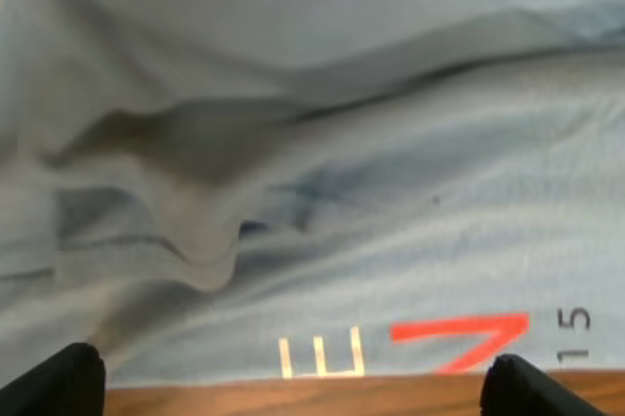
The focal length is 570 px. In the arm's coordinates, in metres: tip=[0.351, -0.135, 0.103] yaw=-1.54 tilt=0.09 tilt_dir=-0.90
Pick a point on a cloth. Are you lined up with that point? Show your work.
Cloth: at (328, 119)
Spot straight below the gripper: (275, 162)
Gap right in the picture ≈ 0.017 m
Gap up in the picture ≈ 0.013 m
Picture right, in the arm's axes = (cos(yaw), sin(yaw)) = (cos(-1.54), sin(-1.54)) = (0.031, -1.000)
Picture up, in the arm's axes = (-sin(yaw), cos(yaw)) = (1.000, 0.031)
Move = gap right × picture right + gap up × picture up = 0.017 × (0.031, -1.000) + 0.013 × (1.000, 0.031) = (0.014, -0.017) m
Goal = tip + move = (0.351, -0.135) + (0.014, -0.017) = (0.365, -0.152) m
Distance to move = √(0.014² + (-0.017)²) = 0.022 m
Lined up (within 0.02 m)? 0.022 ≥ 0.02, so no
